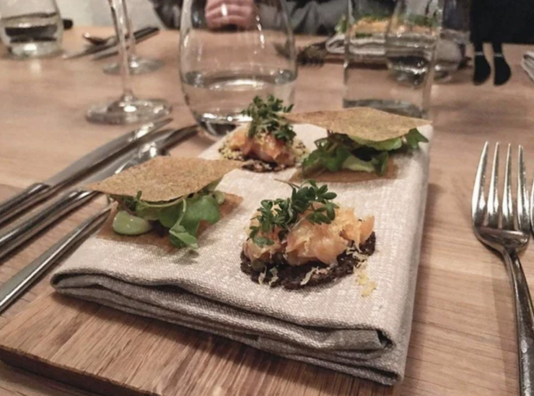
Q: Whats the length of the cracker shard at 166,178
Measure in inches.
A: It measures roughly 3.0 in.
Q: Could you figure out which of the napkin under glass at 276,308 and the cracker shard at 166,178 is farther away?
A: The more distant is the cracker shard.
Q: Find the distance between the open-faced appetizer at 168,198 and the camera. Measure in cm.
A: Estimated at 39.3 cm.
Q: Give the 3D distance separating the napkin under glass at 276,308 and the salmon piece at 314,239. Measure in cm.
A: approx 3.5 cm
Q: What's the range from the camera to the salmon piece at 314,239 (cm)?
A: I'd say 35.9 cm.
